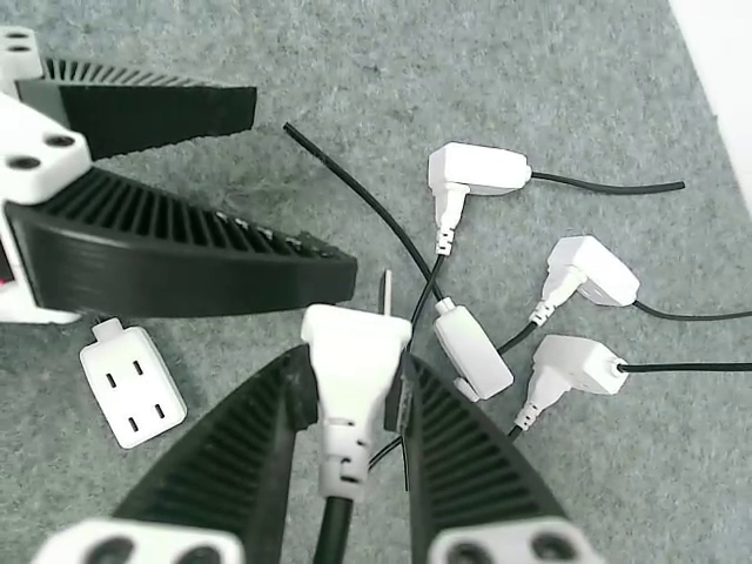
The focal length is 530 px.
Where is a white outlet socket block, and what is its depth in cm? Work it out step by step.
Position in the image: (131, 382)
Edges: (101, 323), (157, 435)
Span in the image = √((157 − 101)² + (435 − 323)²) = 125 px
Physical span ≈ 5.8 cm
Distance from the camera = focal length × physical span ÷ span in the image = 530 × 5.8 ÷ 125 = 24.6 cm
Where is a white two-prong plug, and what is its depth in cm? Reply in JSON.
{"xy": [350, 335], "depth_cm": 12.9}
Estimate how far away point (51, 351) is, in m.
0.248
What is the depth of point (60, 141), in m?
0.129
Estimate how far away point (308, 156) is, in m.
0.286
